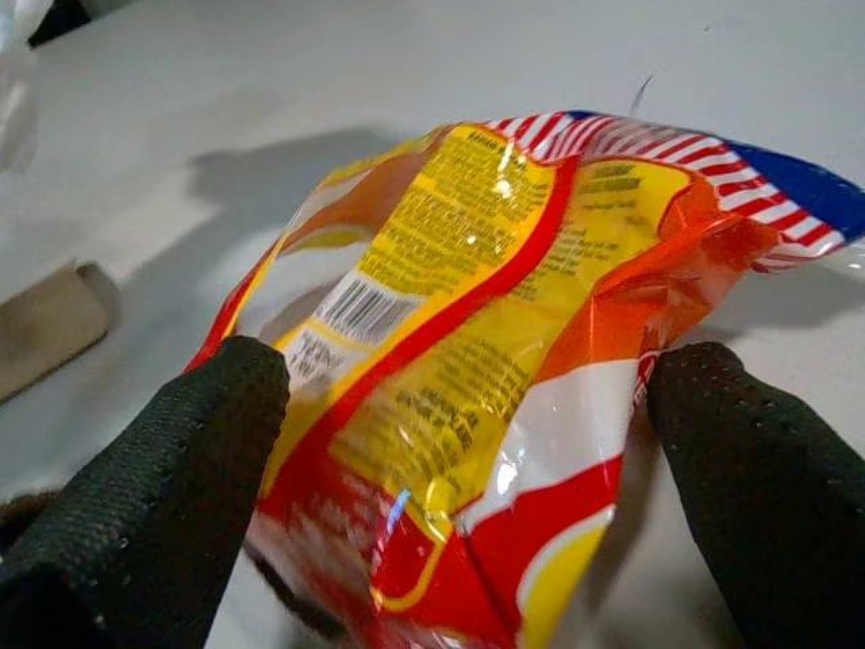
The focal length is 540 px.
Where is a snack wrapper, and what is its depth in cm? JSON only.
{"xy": [472, 353], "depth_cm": 9.4}
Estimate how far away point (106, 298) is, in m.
0.19
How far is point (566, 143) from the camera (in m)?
0.12
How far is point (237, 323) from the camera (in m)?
0.13
